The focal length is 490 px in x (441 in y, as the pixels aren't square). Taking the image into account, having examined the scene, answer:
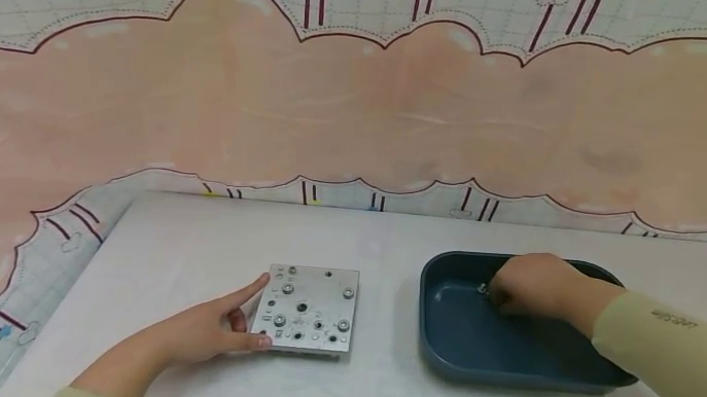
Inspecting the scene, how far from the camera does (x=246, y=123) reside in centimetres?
61.4

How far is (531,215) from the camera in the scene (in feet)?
2.37

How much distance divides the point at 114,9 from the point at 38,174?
24.5 cm

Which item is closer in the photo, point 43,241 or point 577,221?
point 43,241

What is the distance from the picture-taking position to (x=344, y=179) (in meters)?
0.70

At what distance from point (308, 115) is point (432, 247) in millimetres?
290

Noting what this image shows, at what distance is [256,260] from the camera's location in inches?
28.18

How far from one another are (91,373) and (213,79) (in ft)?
1.09

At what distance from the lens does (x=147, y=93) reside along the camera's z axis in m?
0.56

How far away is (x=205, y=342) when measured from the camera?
0.54 metres

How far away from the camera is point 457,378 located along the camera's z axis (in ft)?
1.90

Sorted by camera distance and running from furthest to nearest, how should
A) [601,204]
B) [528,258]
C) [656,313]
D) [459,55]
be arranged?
[601,204]
[528,258]
[459,55]
[656,313]

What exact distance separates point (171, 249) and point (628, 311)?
57.9 centimetres

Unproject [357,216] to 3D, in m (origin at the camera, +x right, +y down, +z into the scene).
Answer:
(0.007, 0.030, 0.778)

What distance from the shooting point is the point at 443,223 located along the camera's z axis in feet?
2.51

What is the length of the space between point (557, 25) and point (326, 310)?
43.1 cm

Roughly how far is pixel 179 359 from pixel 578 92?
0.53m

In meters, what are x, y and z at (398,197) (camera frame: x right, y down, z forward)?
(0.068, -0.003, 0.739)

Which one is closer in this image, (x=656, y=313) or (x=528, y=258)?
(x=656, y=313)

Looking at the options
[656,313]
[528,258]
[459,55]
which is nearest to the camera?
[656,313]

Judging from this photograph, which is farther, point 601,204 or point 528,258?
point 601,204

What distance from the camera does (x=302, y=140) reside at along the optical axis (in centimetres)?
63.8

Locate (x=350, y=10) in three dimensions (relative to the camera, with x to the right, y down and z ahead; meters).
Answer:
(-0.003, -0.194, 0.443)
